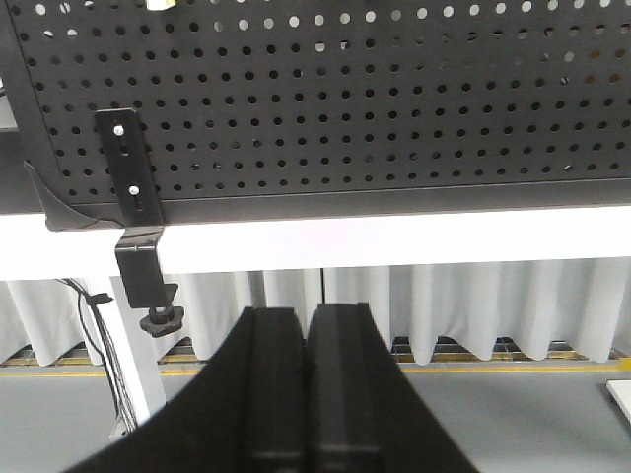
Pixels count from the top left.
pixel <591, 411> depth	122 cm
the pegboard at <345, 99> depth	33 cm
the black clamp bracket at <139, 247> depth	36 cm
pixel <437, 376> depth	134 cm
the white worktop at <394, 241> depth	37 cm
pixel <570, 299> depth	130 cm
